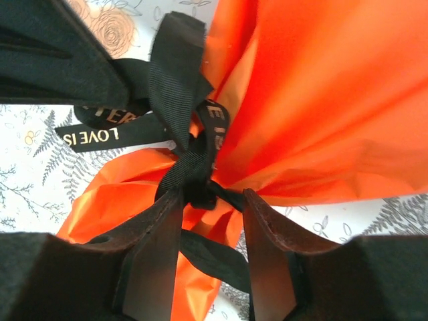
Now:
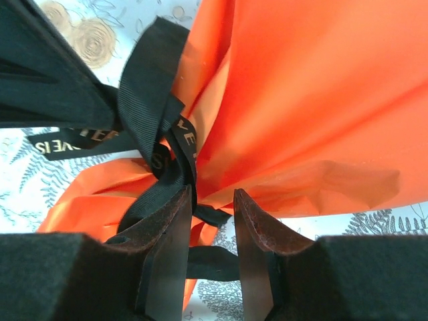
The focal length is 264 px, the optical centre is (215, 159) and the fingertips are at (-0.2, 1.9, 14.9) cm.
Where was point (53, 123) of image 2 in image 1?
[67, 100]
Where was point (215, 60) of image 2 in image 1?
[241, 40]
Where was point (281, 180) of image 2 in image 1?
[314, 163]
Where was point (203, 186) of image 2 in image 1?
[230, 173]
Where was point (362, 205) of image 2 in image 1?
[405, 188]
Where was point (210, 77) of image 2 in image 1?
[237, 58]
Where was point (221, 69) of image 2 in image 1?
[248, 49]
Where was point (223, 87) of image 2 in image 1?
[250, 69]
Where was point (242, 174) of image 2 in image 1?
[272, 158]
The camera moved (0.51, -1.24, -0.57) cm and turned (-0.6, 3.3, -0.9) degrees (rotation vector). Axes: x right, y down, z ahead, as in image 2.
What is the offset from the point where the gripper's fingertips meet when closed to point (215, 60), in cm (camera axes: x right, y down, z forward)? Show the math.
Match in image 1: (241, 40)
Lens distortion: small
Without the rotation = (241, 40) rotated by (0.6, -3.3, 0.9) degrees = (228, 37)
Parallax in y = 37 - 60 = -23 px
Pixels from centre = 37 - 159 = -122 px
Depth = (focal length × move down - pixels from centre × move ahead) / parallax = (264 × (-1.24) - (-122) × (-0.57)) / (-23) = (-327.36 - 69.54) / (-23) = -396.9 / (-23) = 17.3 cm
Right of the camera = (x - centre x) × depth / focal length = (215 - 215) × 17.3 / 264 = 0.0 cm
Down from the camera = (y - centre y) × depth / focal length = (60 - 159) × 17.3 / 264 = -6.5 cm
Offset = (right, down, depth) - fingertips = (0.0, -6.5, 17.3) - (-0.2, 1.9, 14.9) = (0.2, -8.4, 2.4) cm
Would the fingertips close on that exact spot? no
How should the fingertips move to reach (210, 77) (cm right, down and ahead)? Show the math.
Match in image 1: (237, 58)
Lens distortion: small
Without the rotation = (237, 58) rotated by (0.6, -3.3, 0.9) degrees = (223, 55)
Parallax in y = 55 - 77 = -22 px
Pixels from centre = 55 - 159 = -104 px
Depth = (focal length × move down - pixels from centre × move ahead) / parallax = (264 × (-1.24) - (-104) × (-0.57)) / (-22) = (-327.36 - 59.28) / (-22) = -386.64 / (-22) = 17.6 cm
Right of the camera = (x - centre x) × depth / focal length = (210 - 215) × 17.6 / 264 = -0.3 cm
Down from the camera = (y - centre y) × depth / focal length = (77 - 159) × 17.6 / 264 = -5.5 cm
Offset = (right, down, depth) - fingertips = (-0.3, -5.5, 17.6) - (-0.2, 1.9, 14.9) = (-0.1, -7.4, 2.7) cm
Would the fingertips close on that exact spot? no
